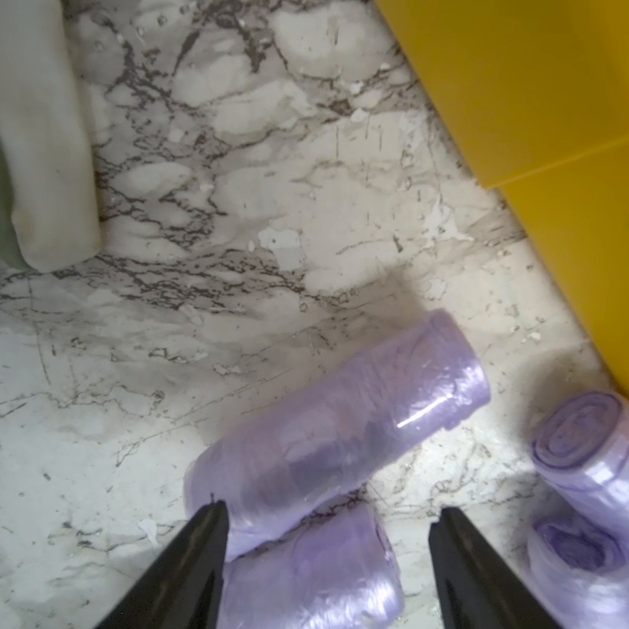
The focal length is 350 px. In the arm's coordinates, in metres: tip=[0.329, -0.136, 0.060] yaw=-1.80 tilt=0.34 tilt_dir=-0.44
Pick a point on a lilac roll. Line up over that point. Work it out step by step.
Lilac roll: at (312, 448)
Where the gripper would land: (322, 486)
Error right in the picture ≈ -0.003 m
Error up in the picture ≈ 0.012 m
Picture right, in the arm's axes = (cos(yaw), sin(yaw)) = (cos(-1.80), sin(-1.80)) = (-0.227, -0.974)
Picture up, in the arm's axes = (-sin(yaw), cos(yaw)) = (0.974, -0.227)
Move = error right × picture right + error up × picture up = -0.003 × (-0.227, -0.974) + 0.012 × (0.974, -0.227) = (0.012, 0.000) m
New position = tip + move = (0.329, -0.136) + (0.012, 0.000) = (0.341, -0.136) m
Length of the move = √(0.012² + 0.000²) = 0.012 m
Lined up to begin with (within 0.02 m)? 0.012 < 0.02, so yes
